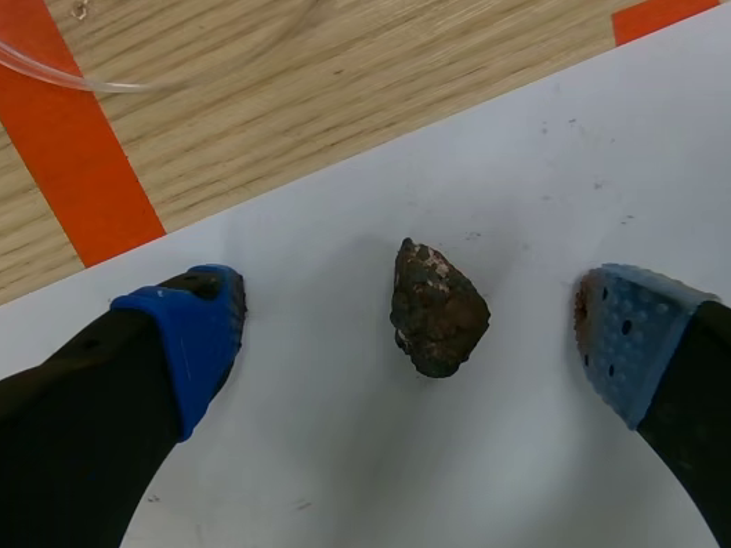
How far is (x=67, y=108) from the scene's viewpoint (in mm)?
107

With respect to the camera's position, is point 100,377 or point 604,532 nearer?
point 100,377

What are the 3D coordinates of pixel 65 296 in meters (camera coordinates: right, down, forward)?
(-0.066, 0.005, 0.119)

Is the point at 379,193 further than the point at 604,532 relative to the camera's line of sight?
No

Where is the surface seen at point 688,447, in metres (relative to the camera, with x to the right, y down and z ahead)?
(0.052, 0.028, 0.086)

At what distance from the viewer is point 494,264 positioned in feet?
0.38

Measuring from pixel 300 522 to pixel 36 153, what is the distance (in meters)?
0.10

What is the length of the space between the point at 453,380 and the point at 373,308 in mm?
25

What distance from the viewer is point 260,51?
0.342 feet

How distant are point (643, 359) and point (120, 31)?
4.45 inches

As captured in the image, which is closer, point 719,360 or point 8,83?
point 719,360

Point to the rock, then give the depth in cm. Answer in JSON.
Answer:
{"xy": [440, 312], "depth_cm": 9.8}

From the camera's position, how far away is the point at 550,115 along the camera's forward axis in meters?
0.11

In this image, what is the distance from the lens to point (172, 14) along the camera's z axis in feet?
0.34

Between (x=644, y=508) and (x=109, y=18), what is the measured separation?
0.16m

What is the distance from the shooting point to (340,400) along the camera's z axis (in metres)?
0.13

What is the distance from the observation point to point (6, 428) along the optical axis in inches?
2.51

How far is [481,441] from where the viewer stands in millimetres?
129
